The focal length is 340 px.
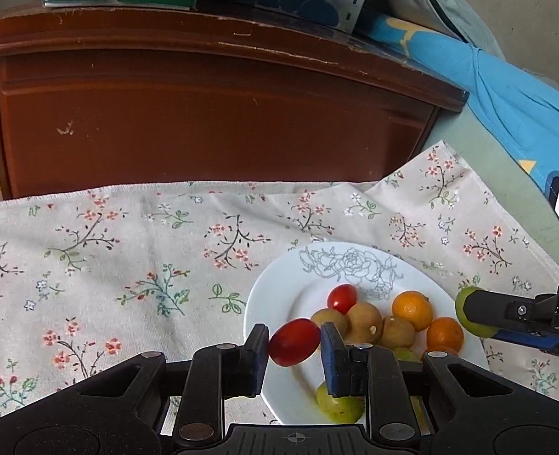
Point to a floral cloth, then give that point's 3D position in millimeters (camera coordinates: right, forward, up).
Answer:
[90,263], at (-138, 222, -24)

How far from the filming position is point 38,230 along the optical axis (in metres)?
0.23

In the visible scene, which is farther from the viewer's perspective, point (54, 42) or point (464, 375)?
point (54, 42)

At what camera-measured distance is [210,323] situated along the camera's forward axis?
0.22 m

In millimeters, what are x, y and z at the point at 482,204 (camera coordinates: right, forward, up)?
(210, 311, 27)

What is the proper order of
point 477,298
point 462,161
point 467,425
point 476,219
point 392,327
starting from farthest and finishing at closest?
point 462,161, point 476,219, point 392,327, point 477,298, point 467,425

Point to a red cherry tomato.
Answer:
[294, 341]

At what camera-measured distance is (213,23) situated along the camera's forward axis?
0.673 feet

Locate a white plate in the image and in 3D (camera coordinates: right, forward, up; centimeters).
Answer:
(279, 294), at (0.0, 24.0, -4.7)

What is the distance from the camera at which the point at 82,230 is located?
0.24 m

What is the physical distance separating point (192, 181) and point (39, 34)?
0.632 ft

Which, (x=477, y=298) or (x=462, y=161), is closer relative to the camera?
(x=477, y=298)

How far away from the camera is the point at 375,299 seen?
27.2cm

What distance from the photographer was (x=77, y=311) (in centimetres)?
19.3

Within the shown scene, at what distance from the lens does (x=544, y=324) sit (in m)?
0.12

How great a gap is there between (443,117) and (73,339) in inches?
17.02

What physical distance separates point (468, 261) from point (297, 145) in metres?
0.22

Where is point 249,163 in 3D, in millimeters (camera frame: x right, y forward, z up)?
(-29, 323, 61)

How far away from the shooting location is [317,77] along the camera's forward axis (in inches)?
10.96

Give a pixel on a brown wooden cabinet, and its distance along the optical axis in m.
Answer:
(205,114), 0.270 m

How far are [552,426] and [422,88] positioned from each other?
33.1 cm
